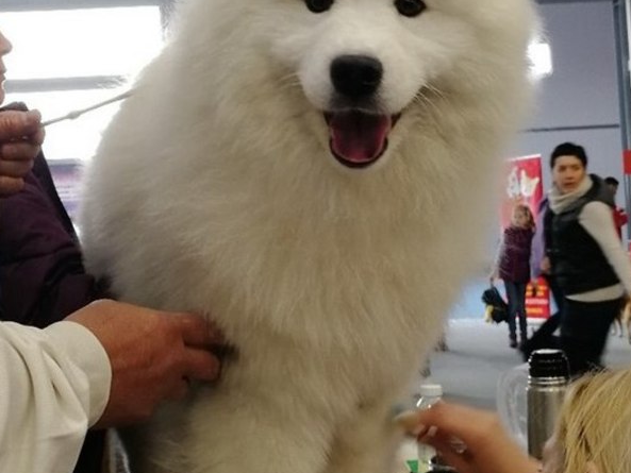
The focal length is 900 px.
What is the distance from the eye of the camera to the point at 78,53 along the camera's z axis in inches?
265

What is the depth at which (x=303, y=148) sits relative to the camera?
4.11ft

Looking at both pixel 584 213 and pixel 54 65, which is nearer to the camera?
pixel 584 213

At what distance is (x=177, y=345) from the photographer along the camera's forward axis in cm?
116

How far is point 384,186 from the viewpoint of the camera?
1256 millimetres

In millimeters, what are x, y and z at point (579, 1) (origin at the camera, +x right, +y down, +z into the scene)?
(3958, -3527, 13270)

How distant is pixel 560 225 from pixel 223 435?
3.14m

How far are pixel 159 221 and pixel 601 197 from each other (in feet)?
10.5

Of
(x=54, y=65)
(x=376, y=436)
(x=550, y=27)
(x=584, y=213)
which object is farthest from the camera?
(x=550, y=27)

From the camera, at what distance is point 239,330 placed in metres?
1.23

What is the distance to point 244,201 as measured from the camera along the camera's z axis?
1.24 meters

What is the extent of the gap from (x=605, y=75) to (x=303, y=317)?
42.3 feet

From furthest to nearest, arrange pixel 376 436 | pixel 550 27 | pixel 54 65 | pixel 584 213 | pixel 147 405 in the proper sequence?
pixel 550 27 → pixel 54 65 → pixel 584 213 → pixel 376 436 → pixel 147 405

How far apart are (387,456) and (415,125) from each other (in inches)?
21.2

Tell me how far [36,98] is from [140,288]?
5.36 meters

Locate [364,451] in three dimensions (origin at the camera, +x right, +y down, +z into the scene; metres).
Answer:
(0.08, 0.33, 1.39)

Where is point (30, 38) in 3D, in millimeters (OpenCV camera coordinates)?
(-2152, -1496, 6813)

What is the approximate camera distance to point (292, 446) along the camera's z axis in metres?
1.24

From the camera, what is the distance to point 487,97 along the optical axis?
131 centimetres

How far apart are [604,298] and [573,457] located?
3.38 metres

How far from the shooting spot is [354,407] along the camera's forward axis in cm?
131

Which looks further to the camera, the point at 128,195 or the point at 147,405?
the point at 128,195
